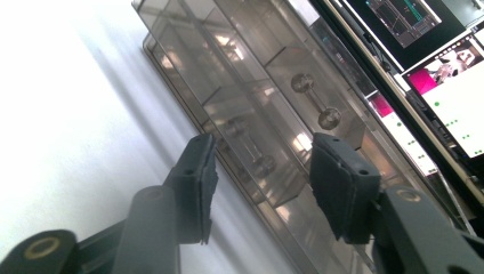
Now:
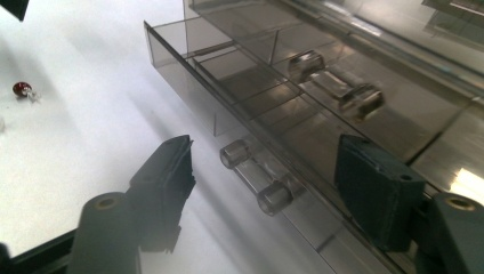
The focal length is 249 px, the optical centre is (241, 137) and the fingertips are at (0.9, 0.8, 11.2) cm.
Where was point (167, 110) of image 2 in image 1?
[117, 57]
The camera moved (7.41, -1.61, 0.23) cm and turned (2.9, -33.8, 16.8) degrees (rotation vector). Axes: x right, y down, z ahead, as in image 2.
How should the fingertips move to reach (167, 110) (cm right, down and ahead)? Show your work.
Match in image 1: (117, 57)
Lens distortion: small
With the camera's turn undone = (117, 57) rotated by (-2.9, 33.8, -16.8) degrees = (258, 93)
Disparity in x = 258 - 167 = 91 px
Pixels from centre = 258 - 241 = 17 px
Depth = (focal length · move right - pixels from centre · move ahead) / disparity = (249 · 7.41 - 17 · 0.23) / 91 = (1845.09 - 3.91) / 91 = 1841.18 / 91 = 20.2 cm
Right of the camera = (x - centre x) · depth / focal length = (167 - 241) · 20.2 / 249 = -6.0 cm
Down from the camera = (y - centre y) · depth / focal length = (110 - 137) · 20.2 / 249 = -2.2 cm
From the fingertips = (right, down, depth) - fingertips = (-6.0, -2.2, 20.2) - (0.9, 0.8, 11.2) = (-6.9, -3.0, 9.0) cm
Between the fingers? no
